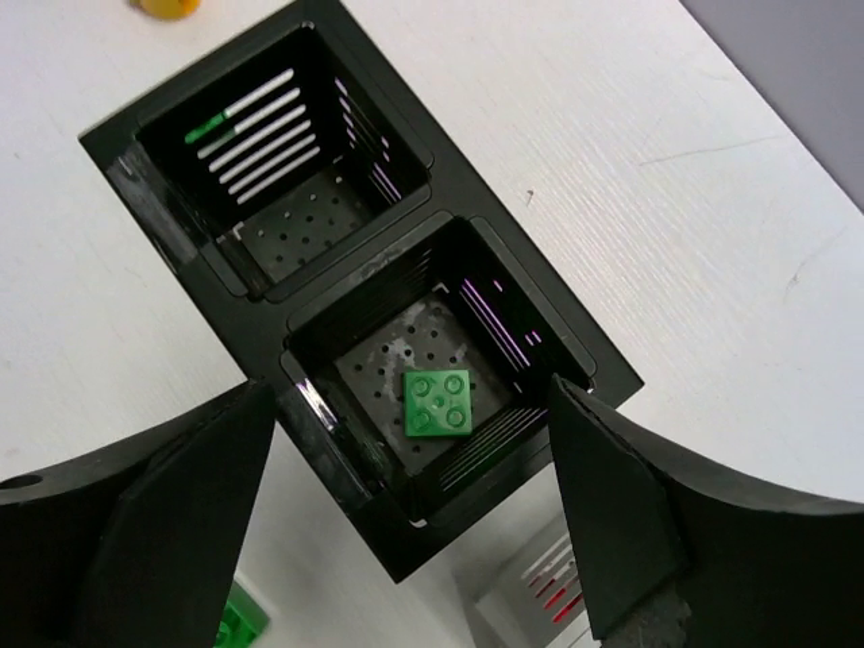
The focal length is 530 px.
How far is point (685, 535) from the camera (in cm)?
7.2
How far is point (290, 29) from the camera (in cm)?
19.2
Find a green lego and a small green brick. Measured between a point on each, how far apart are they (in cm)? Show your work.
Green lego: pixel (245, 620), depth ≈ 26.1 cm
Small green brick: pixel (436, 394), depth ≈ 28.2 cm
Offset across the image ≈ 14.6 cm
Depth offset = 28.2 − 26.1 = 2.1 cm
Distance = √(offset across the image² + depth offset²) = √(14.6² + 2.1²) = 14.8 cm
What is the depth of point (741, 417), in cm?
31.3
